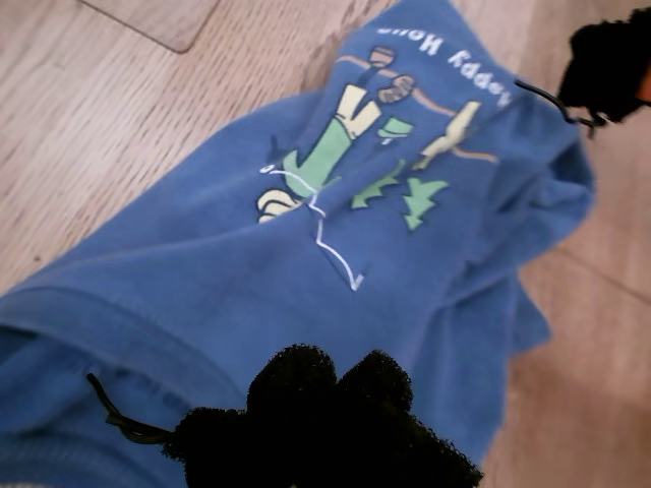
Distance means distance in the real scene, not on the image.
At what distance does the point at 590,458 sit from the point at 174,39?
14.15 inches

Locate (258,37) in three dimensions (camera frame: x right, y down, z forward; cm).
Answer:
(-4.0, -12.2, 21.0)

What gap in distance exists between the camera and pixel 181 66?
0.193 meters

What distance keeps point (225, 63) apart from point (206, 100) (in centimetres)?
2.5

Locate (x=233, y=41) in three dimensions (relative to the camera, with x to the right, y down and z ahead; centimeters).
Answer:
(-5.4, -11.6, 20.4)

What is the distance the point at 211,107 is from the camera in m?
0.195

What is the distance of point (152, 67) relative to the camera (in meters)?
0.188

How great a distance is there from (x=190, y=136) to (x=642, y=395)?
1.141ft

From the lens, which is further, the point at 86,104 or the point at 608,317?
the point at 608,317

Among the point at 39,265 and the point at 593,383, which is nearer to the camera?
the point at 39,265

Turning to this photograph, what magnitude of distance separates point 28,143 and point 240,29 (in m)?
0.126

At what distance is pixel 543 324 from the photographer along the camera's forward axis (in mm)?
227

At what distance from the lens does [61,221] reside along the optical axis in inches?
6.46

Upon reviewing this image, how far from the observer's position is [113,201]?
0.565 ft

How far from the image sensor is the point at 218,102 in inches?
7.74

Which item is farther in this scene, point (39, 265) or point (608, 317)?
point (608, 317)

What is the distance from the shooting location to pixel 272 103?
202 millimetres

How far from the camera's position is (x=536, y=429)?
217 millimetres

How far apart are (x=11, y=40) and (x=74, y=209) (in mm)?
90

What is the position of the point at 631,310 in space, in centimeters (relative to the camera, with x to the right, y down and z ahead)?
(22.5, 5.1, 25.9)

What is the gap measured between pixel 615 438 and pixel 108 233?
13.15 inches
